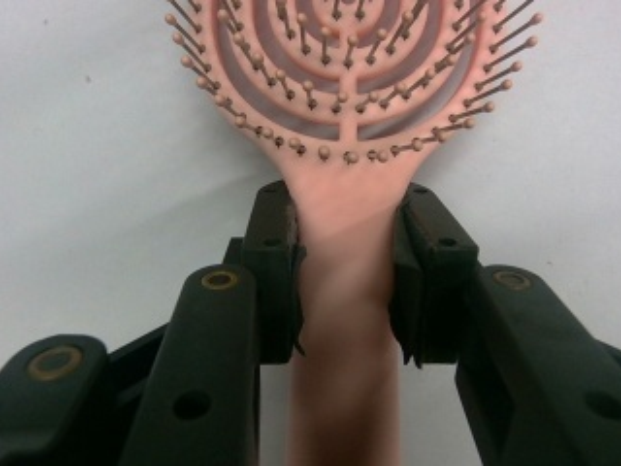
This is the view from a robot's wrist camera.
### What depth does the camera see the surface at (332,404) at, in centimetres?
About 9.4 cm.

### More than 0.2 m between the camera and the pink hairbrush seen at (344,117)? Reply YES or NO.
NO.

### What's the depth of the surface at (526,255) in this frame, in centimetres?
About 11.4 cm.

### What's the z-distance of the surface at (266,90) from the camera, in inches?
About 3.5 in.

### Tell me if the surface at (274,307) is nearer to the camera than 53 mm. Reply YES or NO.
NO.

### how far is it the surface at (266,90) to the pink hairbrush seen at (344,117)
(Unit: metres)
About 0.017 m.

